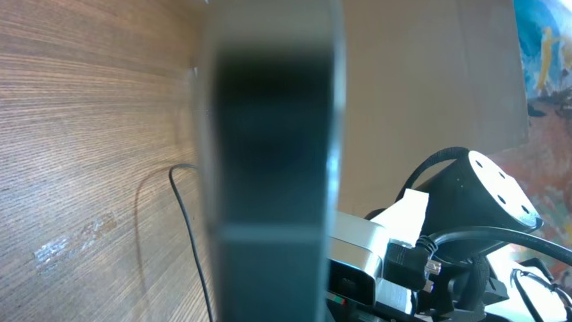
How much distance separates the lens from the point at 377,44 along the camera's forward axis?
35.85 inches

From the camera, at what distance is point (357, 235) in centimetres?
13.4

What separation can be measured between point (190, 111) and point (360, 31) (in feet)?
1.926

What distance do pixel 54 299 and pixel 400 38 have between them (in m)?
0.942

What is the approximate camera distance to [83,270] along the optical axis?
0.249 metres

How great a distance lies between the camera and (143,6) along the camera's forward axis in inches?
18.16

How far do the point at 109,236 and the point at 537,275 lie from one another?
0.431 meters

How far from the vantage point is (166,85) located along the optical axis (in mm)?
471

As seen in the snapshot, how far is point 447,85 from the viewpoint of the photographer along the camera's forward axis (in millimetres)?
932

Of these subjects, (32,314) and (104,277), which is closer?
(32,314)

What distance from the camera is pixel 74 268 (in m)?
0.242

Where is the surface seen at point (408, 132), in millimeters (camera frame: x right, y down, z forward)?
(361, -84, 968)

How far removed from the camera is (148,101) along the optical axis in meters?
0.412

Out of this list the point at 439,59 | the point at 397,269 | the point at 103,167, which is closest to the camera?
the point at 397,269

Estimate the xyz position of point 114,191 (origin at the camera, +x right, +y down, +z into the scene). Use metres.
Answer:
(-0.166, 0.029, 0.308)

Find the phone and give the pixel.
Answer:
[273,188]

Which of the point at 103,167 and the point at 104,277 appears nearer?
the point at 104,277

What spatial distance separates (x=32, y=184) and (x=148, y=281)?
0.492ft
